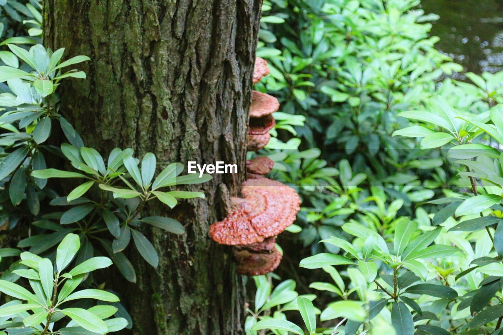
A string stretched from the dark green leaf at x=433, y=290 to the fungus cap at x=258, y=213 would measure 0.36 meters.
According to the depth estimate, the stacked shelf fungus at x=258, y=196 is 1.32 meters from the camera.
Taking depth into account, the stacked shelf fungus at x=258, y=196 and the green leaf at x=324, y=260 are 0.30 meters apart.
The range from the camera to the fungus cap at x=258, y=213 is 1.25 meters.
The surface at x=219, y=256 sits 1.32 meters from the camera.
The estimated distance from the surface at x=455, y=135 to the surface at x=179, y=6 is 0.55 meters.
